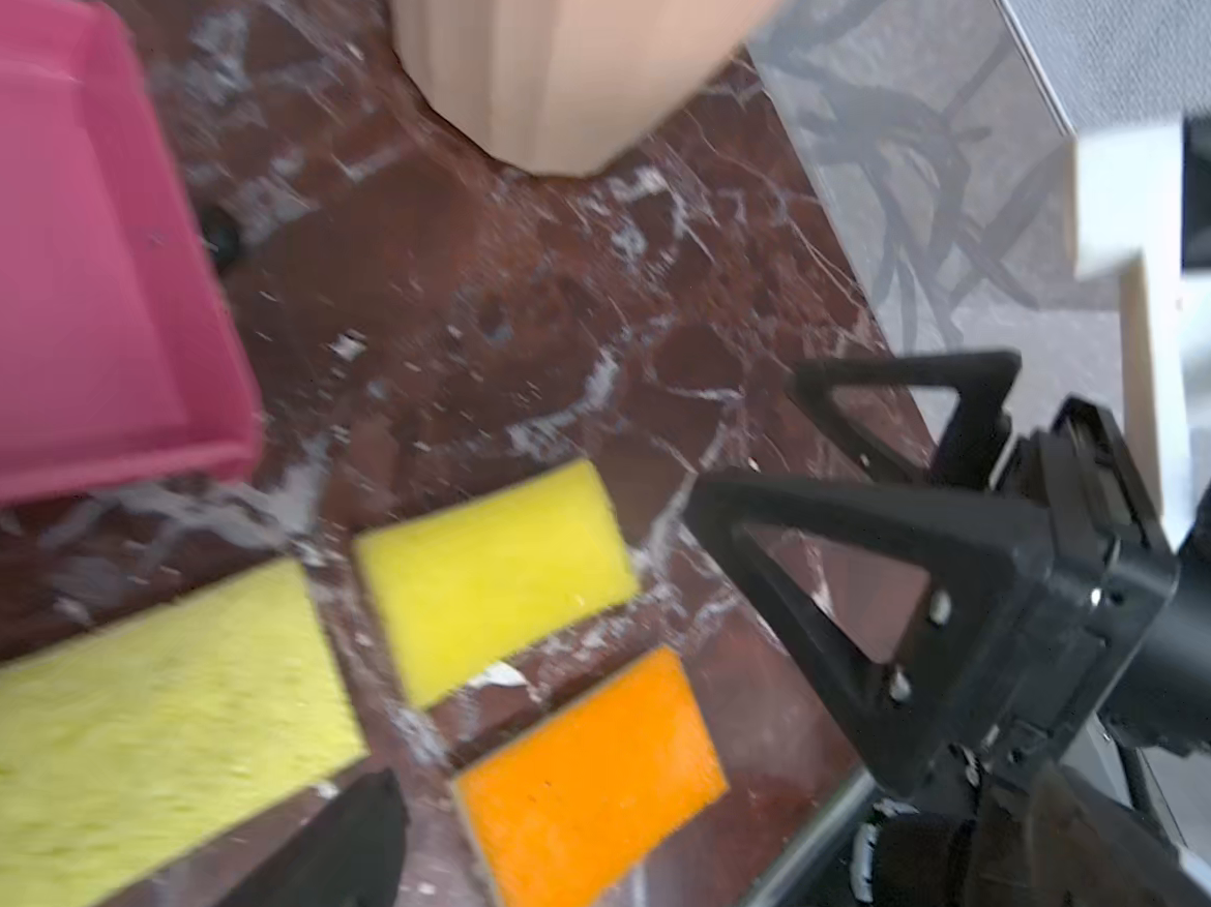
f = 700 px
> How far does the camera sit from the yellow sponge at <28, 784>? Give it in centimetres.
About 21.3 centimetres
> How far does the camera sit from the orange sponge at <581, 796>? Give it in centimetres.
About 30.4 centimetres
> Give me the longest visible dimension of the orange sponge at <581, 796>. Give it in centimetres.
About 11.3 centimetres
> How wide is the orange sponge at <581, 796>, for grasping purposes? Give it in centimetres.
About 7.2 centimetres
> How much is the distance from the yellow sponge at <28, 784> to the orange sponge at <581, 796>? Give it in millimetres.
About 185 millimetres
